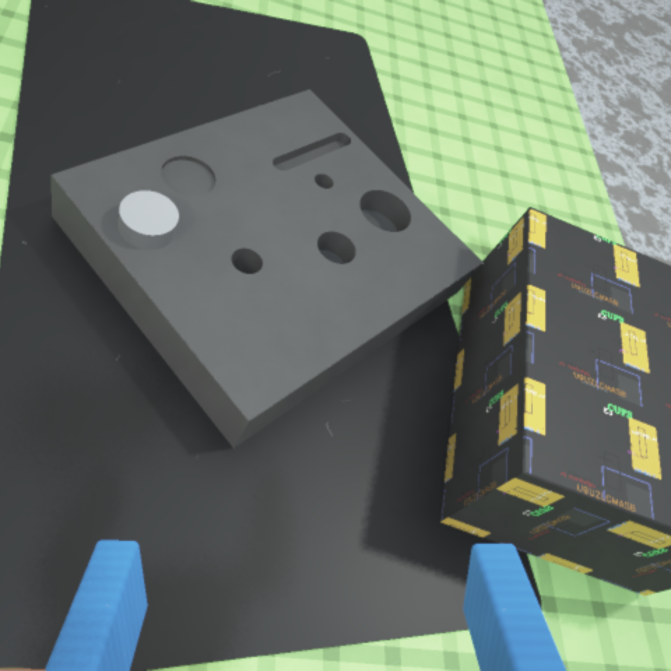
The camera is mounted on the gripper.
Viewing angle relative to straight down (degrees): 38
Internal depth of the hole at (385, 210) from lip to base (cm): 2.1
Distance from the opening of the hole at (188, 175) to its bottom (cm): 0.4
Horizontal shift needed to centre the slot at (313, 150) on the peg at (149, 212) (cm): 14.7
